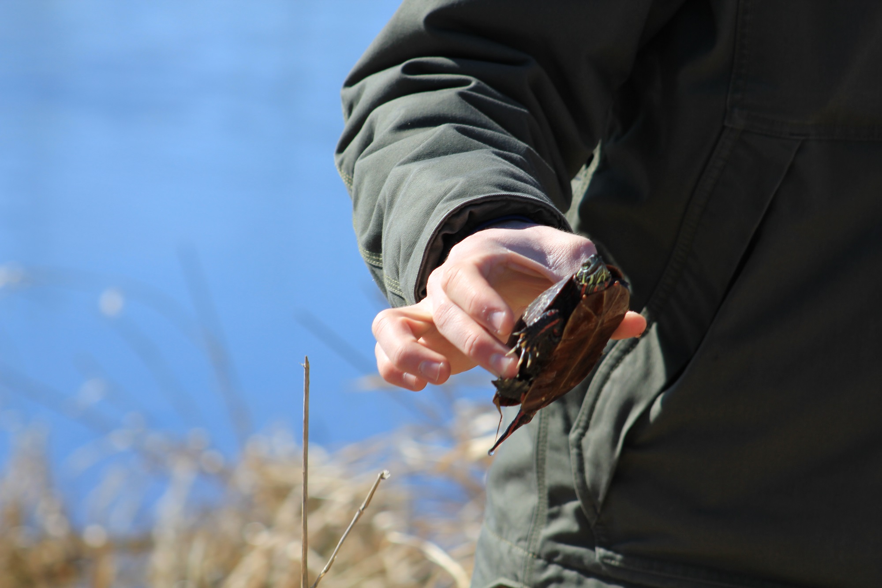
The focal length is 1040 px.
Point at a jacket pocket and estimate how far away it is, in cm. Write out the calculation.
Pixel: (678, 305)
Edges: (579, 499), (766, 139)
Apparent size = √((766 - 579)² + (499 - 139)²) = 406 px
Physical size ≈ 20.0 cm
Depth = focal length · physical size / apparent size = 1040 · 20.0 / 406 = 51.2 cm
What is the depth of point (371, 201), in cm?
49.1
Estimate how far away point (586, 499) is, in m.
0.535
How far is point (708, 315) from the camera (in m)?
0.509
